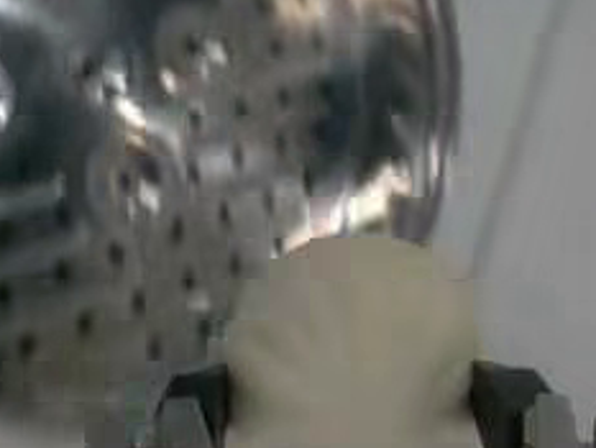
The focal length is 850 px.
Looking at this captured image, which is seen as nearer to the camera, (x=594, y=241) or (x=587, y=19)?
(x=594, y=241)

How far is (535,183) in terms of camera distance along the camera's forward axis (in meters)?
0.66

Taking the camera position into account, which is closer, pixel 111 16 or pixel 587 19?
pixel 111 16

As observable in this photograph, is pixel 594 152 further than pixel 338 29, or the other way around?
pixel 594 152

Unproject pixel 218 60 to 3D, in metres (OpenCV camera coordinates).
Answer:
(-0.037, -0.077, 0.396)

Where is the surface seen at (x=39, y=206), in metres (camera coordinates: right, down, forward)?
(-0.107, -0.008, 0.350)

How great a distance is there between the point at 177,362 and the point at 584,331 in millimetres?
303

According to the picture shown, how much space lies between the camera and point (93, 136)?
1.195 feet

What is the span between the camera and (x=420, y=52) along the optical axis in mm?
393

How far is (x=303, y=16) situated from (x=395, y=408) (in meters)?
0.25

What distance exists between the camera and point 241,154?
39.7cm

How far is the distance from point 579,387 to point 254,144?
0.924 feet

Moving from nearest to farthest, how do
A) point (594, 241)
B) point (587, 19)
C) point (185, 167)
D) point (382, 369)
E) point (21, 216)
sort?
point (382, 369), point (21, 216), point (185, 167), point (594, 241), point (587, 19)

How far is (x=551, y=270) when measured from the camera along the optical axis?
0.60 meters

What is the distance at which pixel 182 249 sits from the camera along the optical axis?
0.38 meters

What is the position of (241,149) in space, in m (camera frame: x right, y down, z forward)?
(-0.027, -0.035, 0.397)

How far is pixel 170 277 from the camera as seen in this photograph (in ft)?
1.23

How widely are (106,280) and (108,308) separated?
12 mm

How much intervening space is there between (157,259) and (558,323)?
1.042 ft

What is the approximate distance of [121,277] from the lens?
36.4cm

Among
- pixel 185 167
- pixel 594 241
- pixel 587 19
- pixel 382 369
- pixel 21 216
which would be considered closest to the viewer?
pixel 382 369

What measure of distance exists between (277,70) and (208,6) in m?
0.04

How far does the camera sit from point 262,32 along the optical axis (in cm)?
40.6
